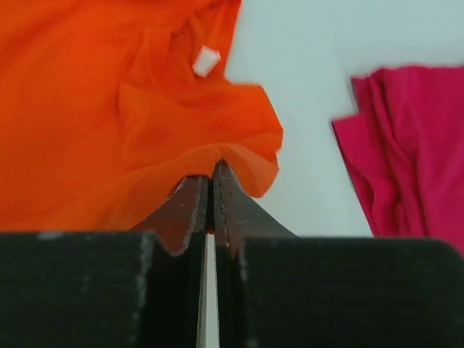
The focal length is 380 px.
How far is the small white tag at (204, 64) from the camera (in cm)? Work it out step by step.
True size ≈ 3.0 cm
Opposite edges: (199, 76), (212, 49)
Apparent size = √((212 − 199)² + (76 − 49)²) = 30 px
Depth = focal length × true size / apparent size = 380 × 3.0 / 30 = 38.0 cm
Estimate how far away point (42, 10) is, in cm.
38.7
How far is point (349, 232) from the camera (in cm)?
34.7
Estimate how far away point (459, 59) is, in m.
0.438
